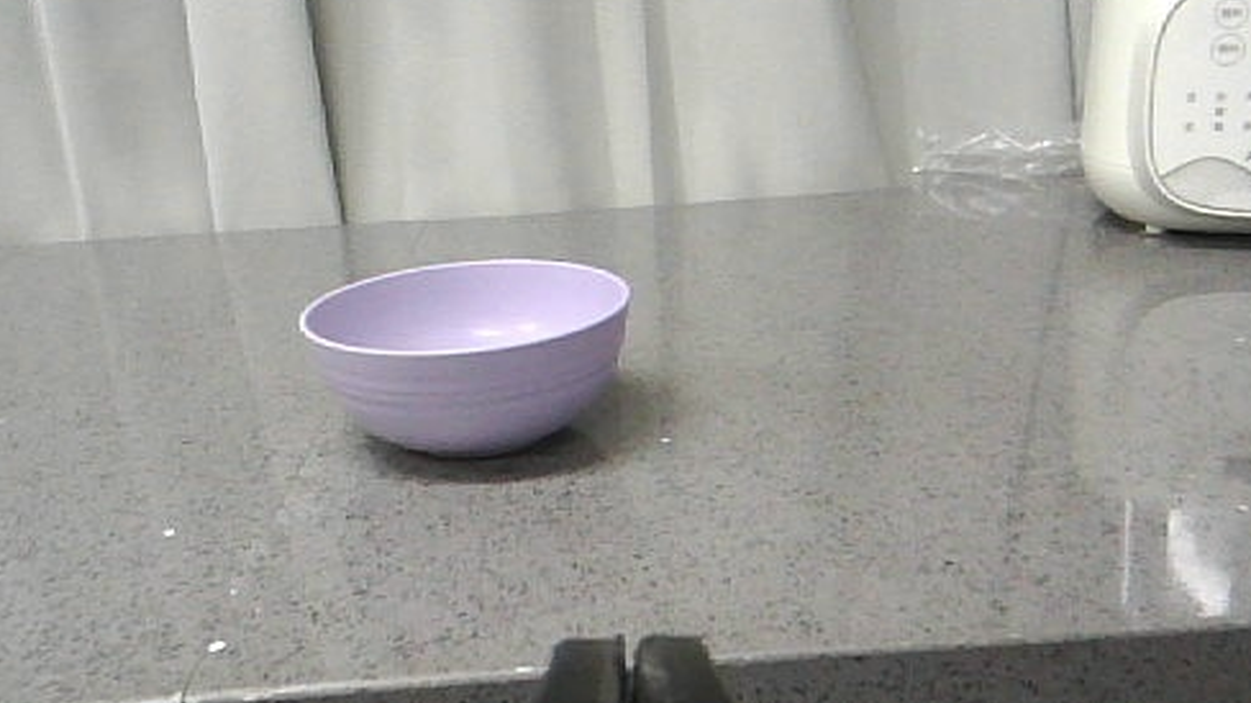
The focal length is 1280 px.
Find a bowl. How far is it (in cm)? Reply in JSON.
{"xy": [455, 357], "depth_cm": 46.1}
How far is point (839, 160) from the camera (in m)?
0.977
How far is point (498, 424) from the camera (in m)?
0.486
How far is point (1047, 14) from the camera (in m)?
0.952
